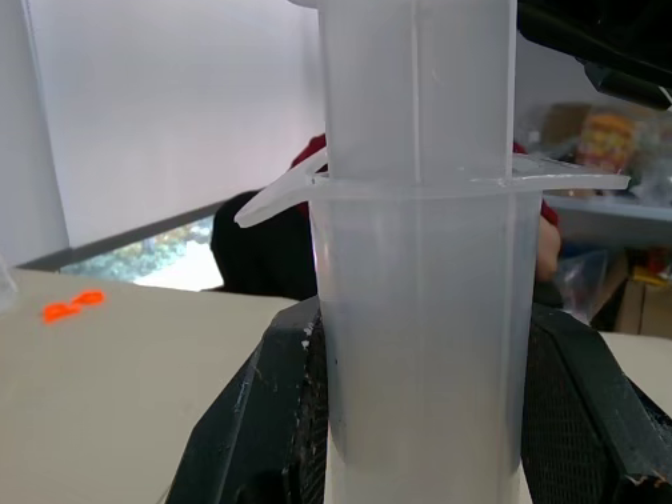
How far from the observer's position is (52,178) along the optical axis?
91.9 centimetres

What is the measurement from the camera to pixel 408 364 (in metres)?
0.080

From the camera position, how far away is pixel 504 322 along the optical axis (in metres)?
0.077

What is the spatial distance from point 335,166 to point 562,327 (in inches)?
1.66

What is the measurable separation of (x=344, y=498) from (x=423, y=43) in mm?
78

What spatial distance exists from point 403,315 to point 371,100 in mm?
32

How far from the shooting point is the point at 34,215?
0.901 m

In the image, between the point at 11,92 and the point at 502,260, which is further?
the point at 11,92

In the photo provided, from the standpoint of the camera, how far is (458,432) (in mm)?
82

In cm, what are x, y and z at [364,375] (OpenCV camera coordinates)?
(0.5, 2.0, 8.4)

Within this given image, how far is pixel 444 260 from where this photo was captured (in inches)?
2.98

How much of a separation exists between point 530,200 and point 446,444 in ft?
0.133

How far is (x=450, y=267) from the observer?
76mm

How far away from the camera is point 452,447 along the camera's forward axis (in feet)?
0.271

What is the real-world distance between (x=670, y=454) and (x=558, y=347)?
20 mm

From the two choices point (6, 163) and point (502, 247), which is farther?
point (6, 163)

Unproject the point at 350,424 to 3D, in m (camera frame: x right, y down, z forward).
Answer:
(0.002, 0.029, 0.088)

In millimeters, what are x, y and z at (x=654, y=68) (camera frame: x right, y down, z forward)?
(62, -36, 100)

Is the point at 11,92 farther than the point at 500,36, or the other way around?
the point at 11,92

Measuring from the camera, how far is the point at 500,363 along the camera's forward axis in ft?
0.258
